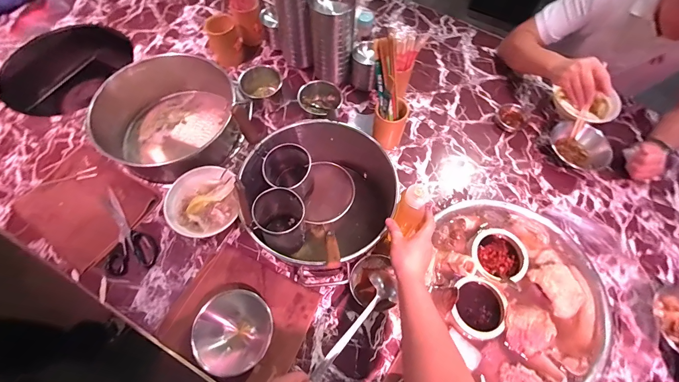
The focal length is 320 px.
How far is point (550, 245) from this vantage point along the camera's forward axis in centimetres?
75.5

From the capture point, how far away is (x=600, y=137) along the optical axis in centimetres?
81.2

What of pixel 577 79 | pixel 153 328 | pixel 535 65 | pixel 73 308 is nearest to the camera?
pixel 153 328

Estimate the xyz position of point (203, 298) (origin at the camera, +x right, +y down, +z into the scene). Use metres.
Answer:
(-0.293, 0.232, 0.683)

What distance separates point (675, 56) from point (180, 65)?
4.617 ft

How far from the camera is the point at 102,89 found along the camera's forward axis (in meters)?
0.822

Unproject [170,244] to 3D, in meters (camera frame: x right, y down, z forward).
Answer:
(-0.394, 0.125, 0.736)

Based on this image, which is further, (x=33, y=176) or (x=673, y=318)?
(x=33, y=176)

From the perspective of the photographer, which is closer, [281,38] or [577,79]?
[577,79]

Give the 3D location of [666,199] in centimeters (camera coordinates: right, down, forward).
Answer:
(85.3, 2.1, 82.3)

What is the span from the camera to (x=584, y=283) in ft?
2.340

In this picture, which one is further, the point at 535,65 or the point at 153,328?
the point at 535,65

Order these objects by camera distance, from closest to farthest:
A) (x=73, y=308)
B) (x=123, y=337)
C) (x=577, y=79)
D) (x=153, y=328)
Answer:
(x=153, y=328), (x=577, y=79), (x=73, y=308), (x=123, y=337)

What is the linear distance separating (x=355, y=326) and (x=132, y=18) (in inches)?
48.92

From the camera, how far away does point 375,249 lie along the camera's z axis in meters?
0.742

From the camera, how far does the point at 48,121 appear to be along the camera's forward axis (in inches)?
33.83

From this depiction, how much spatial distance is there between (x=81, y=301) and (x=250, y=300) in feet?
3.767

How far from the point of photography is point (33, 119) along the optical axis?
2.828 ft

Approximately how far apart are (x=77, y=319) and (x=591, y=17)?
207.1 centimetres

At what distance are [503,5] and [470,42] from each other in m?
1.484

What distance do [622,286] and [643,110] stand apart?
1.908 ft

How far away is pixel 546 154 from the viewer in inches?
34.42

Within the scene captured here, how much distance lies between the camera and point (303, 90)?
843 millimetres
